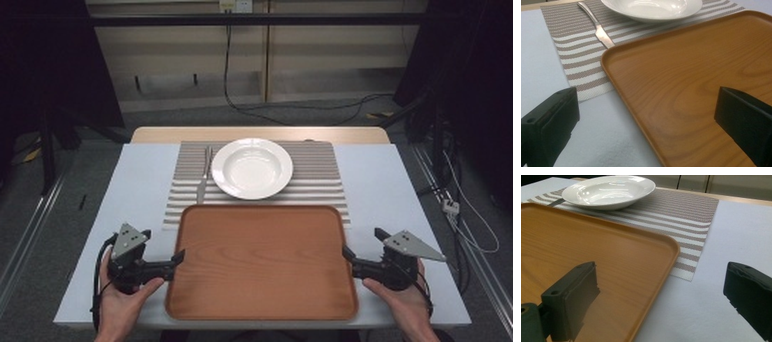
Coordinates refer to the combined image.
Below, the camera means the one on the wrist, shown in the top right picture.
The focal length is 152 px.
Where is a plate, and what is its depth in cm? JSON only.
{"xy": [651, 8], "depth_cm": 34.6}
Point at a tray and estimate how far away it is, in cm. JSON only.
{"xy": [699, 80], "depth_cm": 20.3}
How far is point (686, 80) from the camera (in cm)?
20.2
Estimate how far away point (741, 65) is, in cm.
22.8
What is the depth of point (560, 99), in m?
0.07
